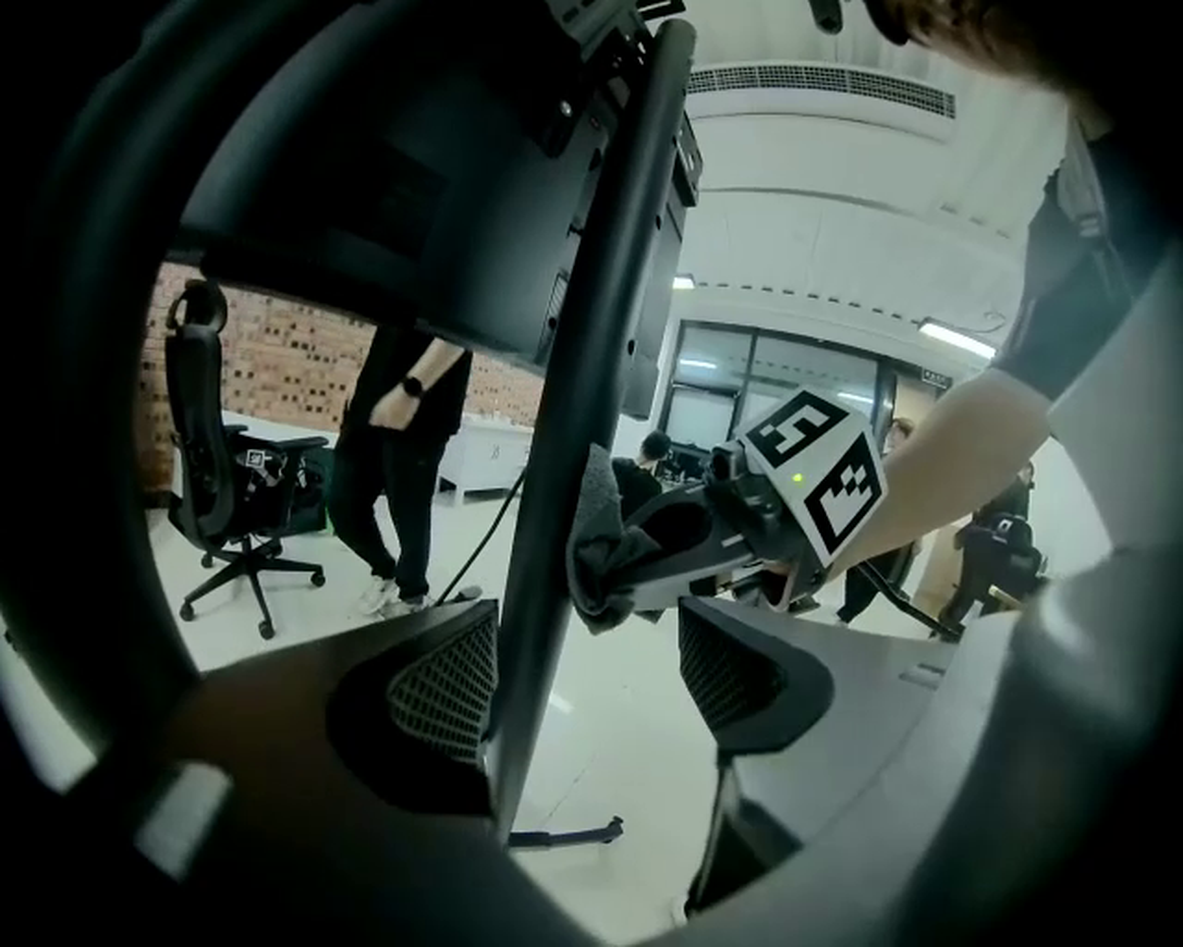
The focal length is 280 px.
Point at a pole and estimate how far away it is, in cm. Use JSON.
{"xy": [594, 341], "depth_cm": 14.4}
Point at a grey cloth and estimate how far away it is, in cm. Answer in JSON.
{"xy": [601, 548], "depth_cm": 15.4}
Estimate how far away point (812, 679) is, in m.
0.037
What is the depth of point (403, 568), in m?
0.996
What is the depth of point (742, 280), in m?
2.584
